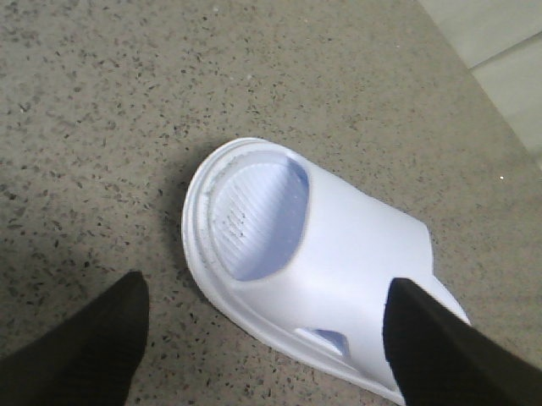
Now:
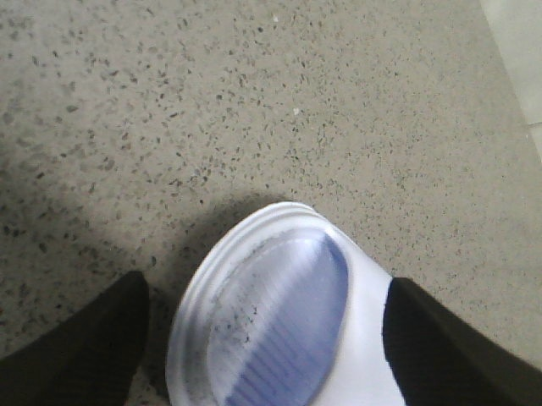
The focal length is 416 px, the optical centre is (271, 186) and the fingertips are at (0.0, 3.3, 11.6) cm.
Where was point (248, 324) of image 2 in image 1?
[240, 224]
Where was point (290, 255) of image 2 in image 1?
[262, 176]
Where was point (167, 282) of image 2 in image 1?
[174, 206]
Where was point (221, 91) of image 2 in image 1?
[184, 67]
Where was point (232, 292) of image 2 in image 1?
[220, 198]
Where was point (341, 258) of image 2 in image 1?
[305, 175]
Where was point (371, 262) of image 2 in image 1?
[333, 176]
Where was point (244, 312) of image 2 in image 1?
[234, 214]
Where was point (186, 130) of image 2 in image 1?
[163, 98]
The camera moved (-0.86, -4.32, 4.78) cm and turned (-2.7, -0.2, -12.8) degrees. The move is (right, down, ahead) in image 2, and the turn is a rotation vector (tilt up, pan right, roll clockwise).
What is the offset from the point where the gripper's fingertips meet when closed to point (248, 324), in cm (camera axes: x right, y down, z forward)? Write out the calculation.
Same point in image 1: (240, 224)
Lens distortion: small
With the camera's turn undone = (240, 224) rotated by (2.7, 0.2, 12.8) degrees = (236, 197)
Shift in y = 197 - 324 = -127 px
Pixels from centre = 197 - 186 = 11 px
Depth = (focal length * move down - pixels from centre * move ahead) / shift = (416 * (-4.32) - 11 * 4.78) / (-127) = (-1797.12 - 52.58) / (-127) = -1849.7 / (-127) = 14.6 cm
Right of the camera = (x - centre x) * depth / focal length = (248 - 271) * 14.6 / 416 = -0.8 cm
Down from the camera = (y - centre y) * depth / focal length = (324 - 186) * 14.6 / 416 = 4.8 cm
From the fingertips = (right, down, depth) - fingertips = (-0.8, 4.8, 14.6) - (0.0, 3.3, 11.6) = (-0.8, 1.5, 3.0) cm
Would closing now pinch that exact spot? no
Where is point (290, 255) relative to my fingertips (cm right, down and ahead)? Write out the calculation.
Same point in image 1: (262, 176)
Lens distortion: small
With the camera's turn undone = (262, 176) rotated by (2.7, 0.2, 12.8) degrees = (268, 155)
Shift in y = 155 - 255 = -100 px
Pixels from centre = 155 - 186 = -31 px
Depth = (focal length * move down - pixels from centre * move ahead) / shift = (416 * (-4.32) - (-31) * 4.78) / (-100) = (-1797.12 - (-148.18)) / (-100) = -1648.94 / (-100) = 16.5 cm
Right of the camera = (x - centre x) * depth / focal length = (290 - 271) * 16.5 / 416 = 0.8 cm
Down from the camera = (y - centre y) * depth / focal length = (255 - 186) * 16.5 / 416 = 2.7 cm
From the fingertips = (right, down, depth) - fingertips = (0.8, 2.7, 16.5) - (0.0, 3.3, 11.6) = (0.8, -0.6, 4.9) cm
Would closing now pinch that exact spot? no
